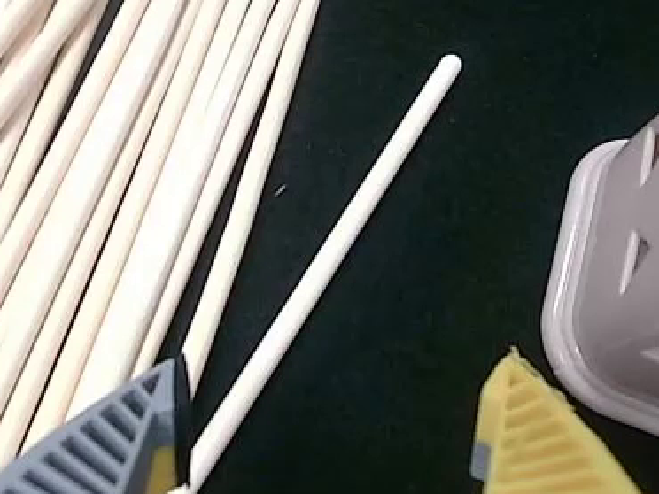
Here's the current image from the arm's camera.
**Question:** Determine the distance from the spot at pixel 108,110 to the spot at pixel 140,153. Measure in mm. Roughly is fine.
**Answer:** 13 mm.

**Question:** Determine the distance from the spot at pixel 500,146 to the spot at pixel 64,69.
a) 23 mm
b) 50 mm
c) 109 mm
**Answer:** c) 109 mm

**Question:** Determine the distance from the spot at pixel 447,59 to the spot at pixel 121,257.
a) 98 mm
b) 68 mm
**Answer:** a) 98 mm

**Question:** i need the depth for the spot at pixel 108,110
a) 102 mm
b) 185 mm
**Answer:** b) 185 mm

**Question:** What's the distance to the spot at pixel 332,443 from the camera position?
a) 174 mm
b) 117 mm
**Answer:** a) 174 mm

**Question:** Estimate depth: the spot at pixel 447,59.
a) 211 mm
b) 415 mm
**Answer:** a) 211 mm

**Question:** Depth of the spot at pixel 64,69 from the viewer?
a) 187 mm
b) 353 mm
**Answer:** a) 187 mm

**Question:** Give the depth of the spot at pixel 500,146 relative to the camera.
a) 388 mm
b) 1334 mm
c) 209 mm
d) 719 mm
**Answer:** c) 209 mm

